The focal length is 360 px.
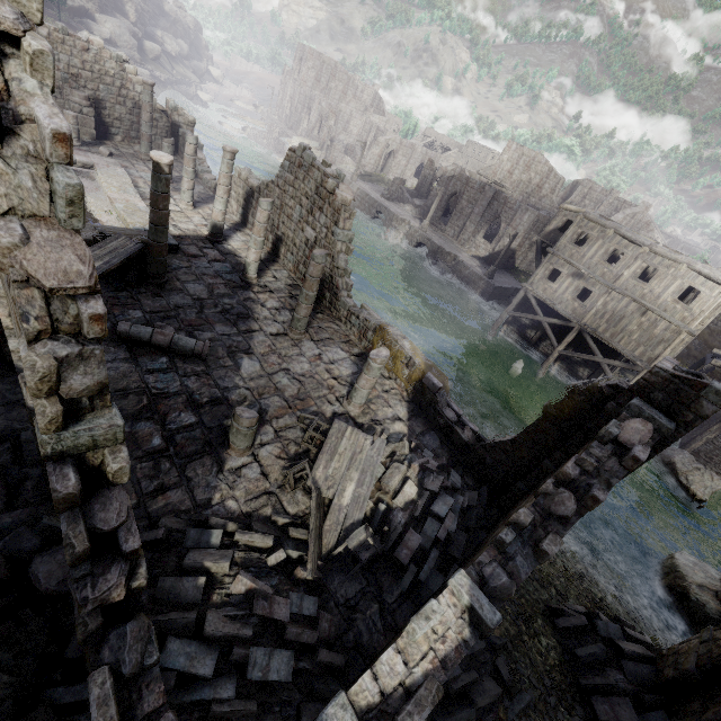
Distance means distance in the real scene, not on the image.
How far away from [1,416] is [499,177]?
6720 cm

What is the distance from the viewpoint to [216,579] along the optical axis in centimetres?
585

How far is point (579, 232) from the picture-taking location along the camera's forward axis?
2389 cm

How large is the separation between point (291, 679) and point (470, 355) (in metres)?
22.3

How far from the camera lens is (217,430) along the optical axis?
8719 millimetres

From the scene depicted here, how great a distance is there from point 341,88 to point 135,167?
208 feet

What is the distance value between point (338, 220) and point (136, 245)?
701 centimetres

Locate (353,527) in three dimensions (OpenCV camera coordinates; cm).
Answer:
(-16, 364, 784)

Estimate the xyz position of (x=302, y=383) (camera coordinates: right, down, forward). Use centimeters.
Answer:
(-182, 72, 1129)

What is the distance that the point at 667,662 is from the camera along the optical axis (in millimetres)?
8805

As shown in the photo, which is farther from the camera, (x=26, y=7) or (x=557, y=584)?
(x=557, y=584)

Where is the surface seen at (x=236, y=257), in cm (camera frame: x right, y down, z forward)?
(-546, -452, 1580)

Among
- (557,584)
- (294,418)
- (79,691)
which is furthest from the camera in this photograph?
(557,584)

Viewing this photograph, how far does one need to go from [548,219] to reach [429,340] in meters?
25.5

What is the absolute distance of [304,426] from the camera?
32.4 ft

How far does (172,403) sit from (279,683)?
6.12m

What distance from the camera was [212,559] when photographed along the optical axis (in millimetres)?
5969

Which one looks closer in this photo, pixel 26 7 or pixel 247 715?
pixel 26 7

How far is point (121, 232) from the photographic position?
13.2m

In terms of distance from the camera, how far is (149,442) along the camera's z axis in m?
7.82

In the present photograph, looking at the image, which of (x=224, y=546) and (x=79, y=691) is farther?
(x=224, y=546)

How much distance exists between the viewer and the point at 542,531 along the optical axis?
662 cm

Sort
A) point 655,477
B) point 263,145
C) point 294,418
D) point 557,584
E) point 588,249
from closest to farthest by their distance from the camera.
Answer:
point 294,418
point 557,584
point 655,477
point 588,249
point 263,145
